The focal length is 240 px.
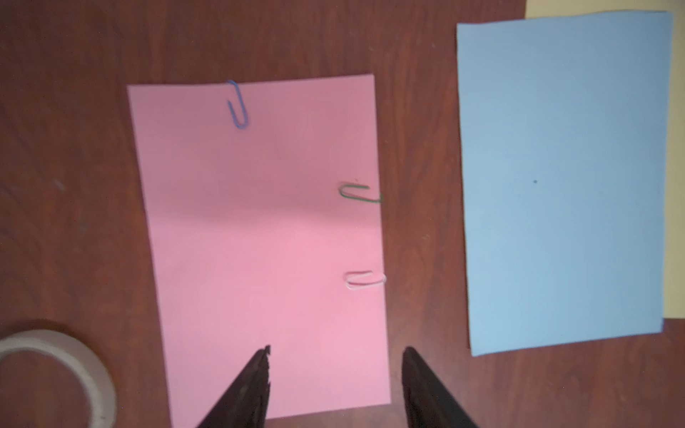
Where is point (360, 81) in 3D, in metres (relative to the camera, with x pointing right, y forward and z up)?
(0.015, 0.160, 0.087)

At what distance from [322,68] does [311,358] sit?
7.35 inches

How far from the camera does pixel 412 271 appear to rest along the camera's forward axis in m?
0.170

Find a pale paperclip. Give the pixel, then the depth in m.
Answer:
(365,280), 0.169 m

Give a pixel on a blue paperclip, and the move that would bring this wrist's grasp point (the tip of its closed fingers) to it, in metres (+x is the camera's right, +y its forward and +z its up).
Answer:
(237, 105), offset (-0.066, 0.063, 0.121)

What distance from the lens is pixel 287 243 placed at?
165mm

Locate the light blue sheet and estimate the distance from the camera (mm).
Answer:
(563, 185), 169 mm

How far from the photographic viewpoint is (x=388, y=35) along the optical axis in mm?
159

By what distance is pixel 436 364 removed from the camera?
175 millimetres

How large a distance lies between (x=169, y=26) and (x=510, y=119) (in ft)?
0.762

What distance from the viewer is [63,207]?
0.158m

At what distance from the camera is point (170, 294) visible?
0.535 ft

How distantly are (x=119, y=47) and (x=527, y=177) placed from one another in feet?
0.928

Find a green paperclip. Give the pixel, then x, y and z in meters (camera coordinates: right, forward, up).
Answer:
[359, 194], at (0.015, 0.165, 0.017)

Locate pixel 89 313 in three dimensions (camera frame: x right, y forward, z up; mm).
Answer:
(-168, 163, -59)

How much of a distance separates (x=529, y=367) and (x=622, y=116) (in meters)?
0.180

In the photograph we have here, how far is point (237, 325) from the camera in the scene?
16.8 centimetres

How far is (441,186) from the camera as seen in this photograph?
0.547 feet

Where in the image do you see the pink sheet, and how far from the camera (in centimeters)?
(259, 241), 16.5 centimeters
